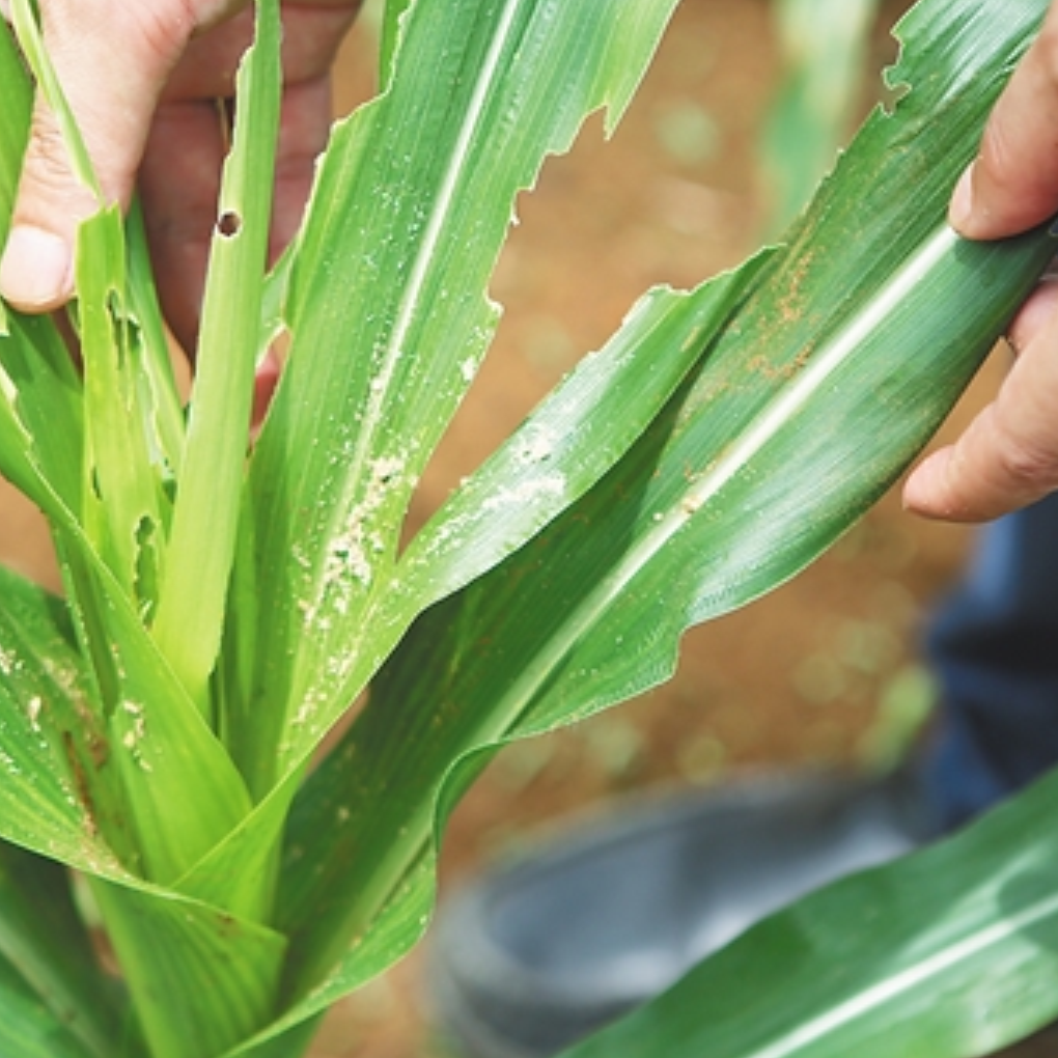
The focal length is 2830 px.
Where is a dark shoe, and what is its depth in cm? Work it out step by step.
Location: (642, 903)
Edges: (430, 1003), (910, 779)
Apparent size = √((910 − 430)² + (1003 − 779)²) = 530 px
True size ≈ 17.8 cm
Distance = focal length × true size ÷ apparent size = 2830 × 17.8 ÷ 530 = 95.0 cm
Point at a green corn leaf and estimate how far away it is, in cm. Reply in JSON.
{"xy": [225, 362], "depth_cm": 57.4}
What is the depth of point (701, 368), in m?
0.608
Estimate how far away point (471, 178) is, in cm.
61.0
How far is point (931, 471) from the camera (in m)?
0.587
